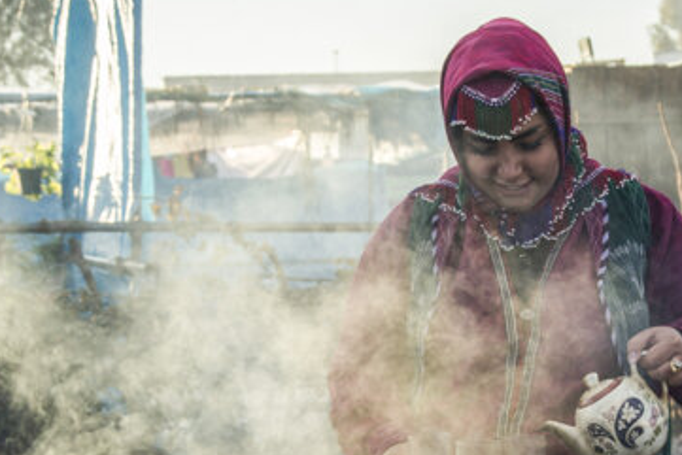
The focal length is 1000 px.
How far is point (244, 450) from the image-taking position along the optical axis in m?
5.72

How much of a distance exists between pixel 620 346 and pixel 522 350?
0.19m

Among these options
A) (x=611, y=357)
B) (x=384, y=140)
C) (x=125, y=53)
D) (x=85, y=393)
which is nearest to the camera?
(x=611, y=357)

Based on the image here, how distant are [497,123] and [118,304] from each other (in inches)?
167

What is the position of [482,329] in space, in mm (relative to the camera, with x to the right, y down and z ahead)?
(289, 209, 2041)

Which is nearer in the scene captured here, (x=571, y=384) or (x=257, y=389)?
(x=571, y=384)

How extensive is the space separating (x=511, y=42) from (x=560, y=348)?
2.03 feet

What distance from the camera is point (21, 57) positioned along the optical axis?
31.8 metres

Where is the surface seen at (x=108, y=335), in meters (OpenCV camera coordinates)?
(-1.32, 0.61, 5.70)

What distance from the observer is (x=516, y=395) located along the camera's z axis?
202cm

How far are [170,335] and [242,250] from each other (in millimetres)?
684

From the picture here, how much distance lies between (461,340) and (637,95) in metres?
11.8

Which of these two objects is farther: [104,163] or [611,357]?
[104,163]

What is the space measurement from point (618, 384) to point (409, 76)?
2937cm

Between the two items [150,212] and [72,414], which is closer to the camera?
[72,414]

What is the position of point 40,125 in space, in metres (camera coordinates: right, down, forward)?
(-4.77, -1.61, 16.07)

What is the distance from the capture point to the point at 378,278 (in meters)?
2.17

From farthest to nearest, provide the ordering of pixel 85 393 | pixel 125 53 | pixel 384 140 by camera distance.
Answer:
pixel 384 140 → pixel 125 53 → pixel 85 393

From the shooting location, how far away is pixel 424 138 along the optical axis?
1706 centimetres

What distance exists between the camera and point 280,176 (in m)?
17.4

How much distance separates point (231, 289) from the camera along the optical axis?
583cm

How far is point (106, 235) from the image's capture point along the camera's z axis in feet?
24.1

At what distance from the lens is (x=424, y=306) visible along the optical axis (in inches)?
82.1
